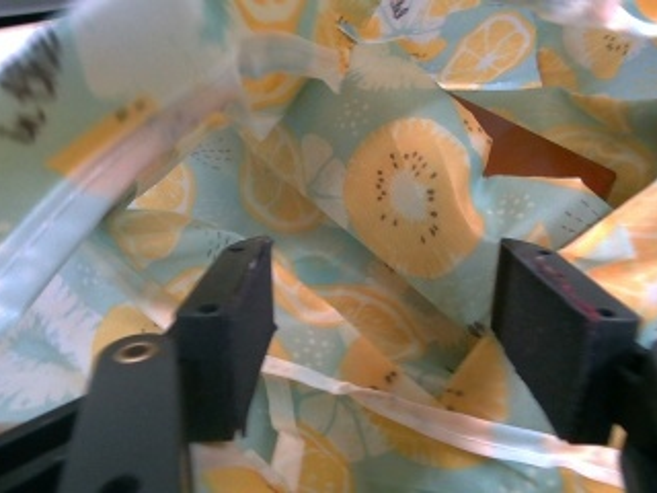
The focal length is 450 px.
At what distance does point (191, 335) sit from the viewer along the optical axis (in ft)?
0.222

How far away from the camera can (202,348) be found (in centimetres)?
6.8

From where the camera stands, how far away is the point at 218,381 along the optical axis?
6.8cm

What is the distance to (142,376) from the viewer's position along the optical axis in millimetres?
59

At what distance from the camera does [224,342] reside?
0.220 feet

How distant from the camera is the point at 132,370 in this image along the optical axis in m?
0.061

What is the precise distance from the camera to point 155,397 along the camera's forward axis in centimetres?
5.5

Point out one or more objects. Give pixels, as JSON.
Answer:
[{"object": "pale drawstring ribbon", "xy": [440, 418]}]
